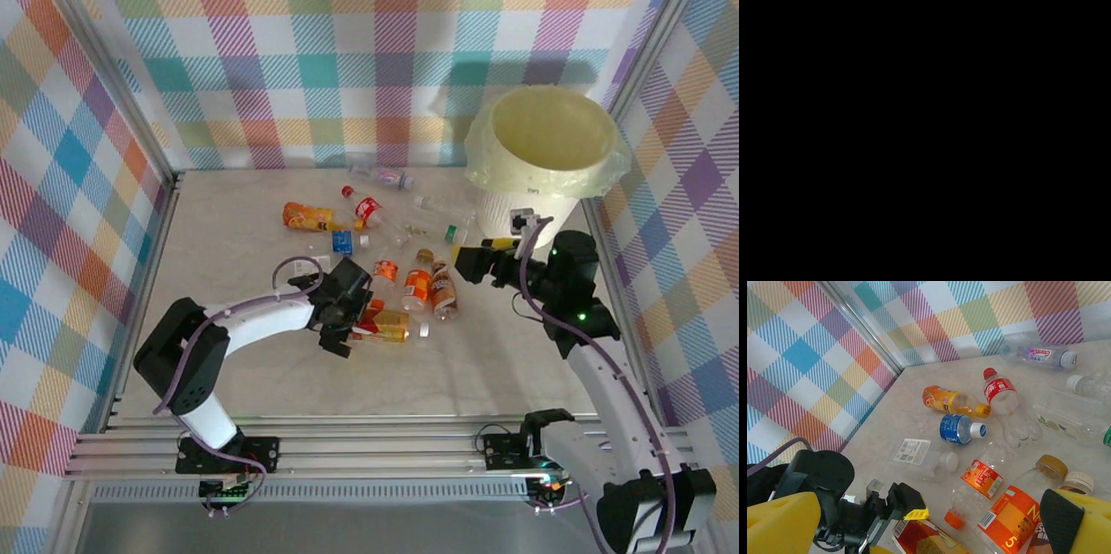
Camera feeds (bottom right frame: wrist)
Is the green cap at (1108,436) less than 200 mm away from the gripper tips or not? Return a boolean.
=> False
